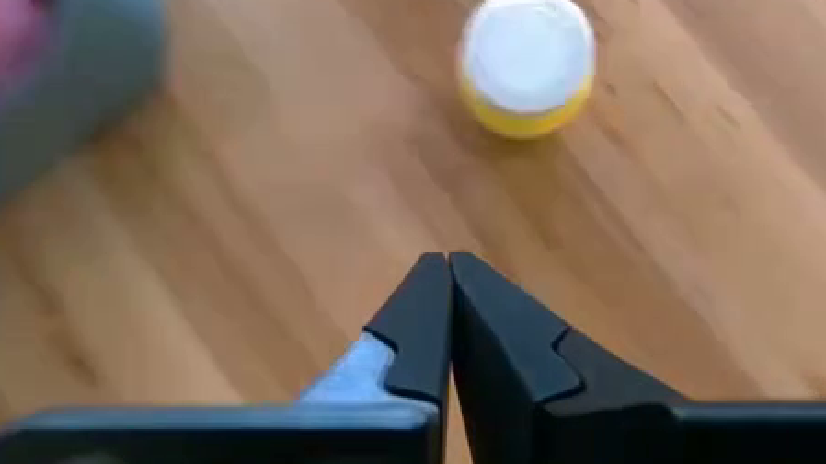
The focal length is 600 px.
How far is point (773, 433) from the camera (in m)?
0.04
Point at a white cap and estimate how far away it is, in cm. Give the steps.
Position in the image: (528, 41)
Endpoints: (462, 51), (595, 51)
Apparent span = 595 - 462 = 133 px
Physical span ≈ 2.7 cm
Depth = focal length × physical span / apparent span = 600 × 2.7 / 133 = 12.2 cm
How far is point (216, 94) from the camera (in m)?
0.24
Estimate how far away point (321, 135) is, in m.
0.24
